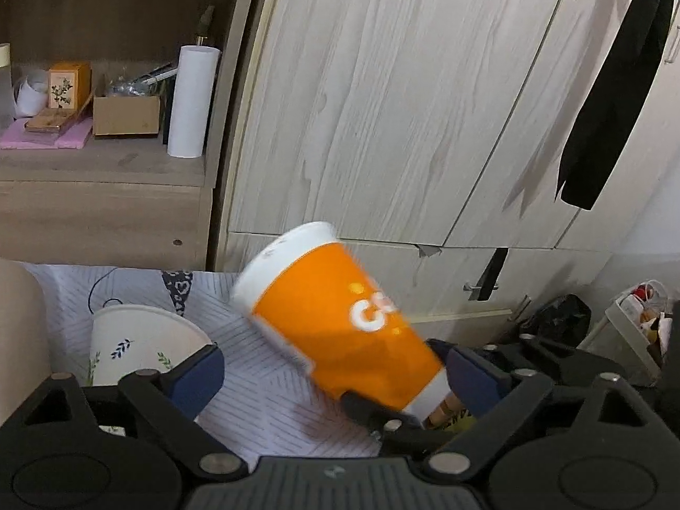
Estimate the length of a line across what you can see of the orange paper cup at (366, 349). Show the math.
Actual span ≈ 13.3 cm
Edge pixels: (265, 248), (429, 412)
Apparent span = √((429 - 265)² + (412 - 248)²) = 232 px
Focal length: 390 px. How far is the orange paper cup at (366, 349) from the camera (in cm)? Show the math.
Depth = focal length · actual span / apparent span = 390 · 13.3 / 232 = 22.4 cm
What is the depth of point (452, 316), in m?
0.884
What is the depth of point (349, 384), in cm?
21.1
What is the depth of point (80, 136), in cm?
52.0
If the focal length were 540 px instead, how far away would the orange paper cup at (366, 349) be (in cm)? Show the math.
Depth = focal length · actual span / apparent span = 540 · 13.3 / 232 = 31.0 cm
